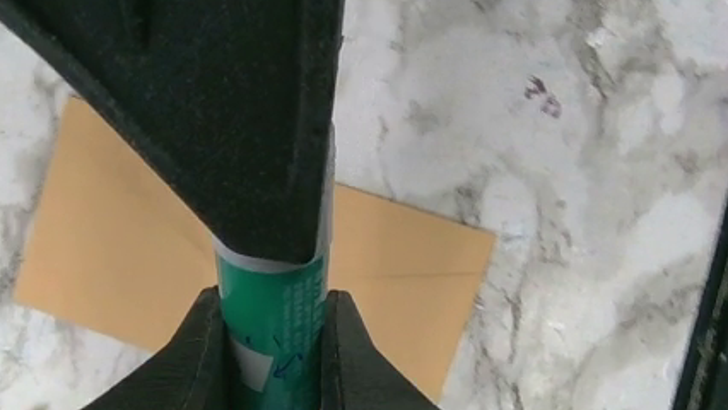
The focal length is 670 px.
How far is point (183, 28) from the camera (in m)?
0.080
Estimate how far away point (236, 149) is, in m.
0.089
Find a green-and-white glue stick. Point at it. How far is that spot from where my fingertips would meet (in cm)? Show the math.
Where the fingertips would meet: pixel (282, 306), depth ≈ 14.9 cm
Green-and-white glue stick: pixel (270, 299), depth ≈ 11.1 cm
Ahead = object depth - fingertip depth = 11.1 - 14.9 = -3.8 cm
Right of the fingertips ≈ 0.0 cm
Down from the fingertips ≈ -0.6 cm
Total distance = √(ahead² + right² + down²) = √((-3.8)² + 0.0² + (-0.6)²) = 3.8 cm
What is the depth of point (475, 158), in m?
0.314
